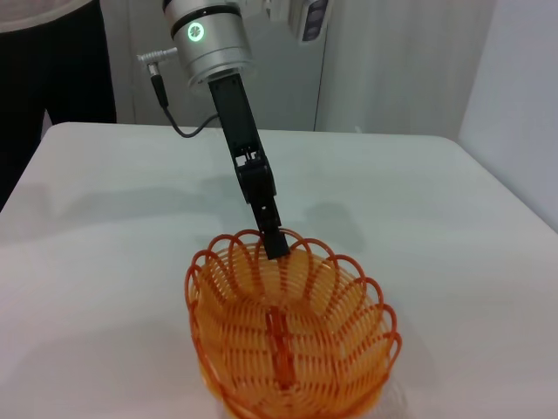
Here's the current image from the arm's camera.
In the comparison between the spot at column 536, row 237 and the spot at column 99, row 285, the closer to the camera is the spot at column 99, row 285.
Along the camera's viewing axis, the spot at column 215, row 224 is 53 cm out.
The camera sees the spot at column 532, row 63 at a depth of 68 cm.
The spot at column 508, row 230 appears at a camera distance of 60 cm.
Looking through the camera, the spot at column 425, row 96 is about 104 cm away.
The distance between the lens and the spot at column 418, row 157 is 74 cm.
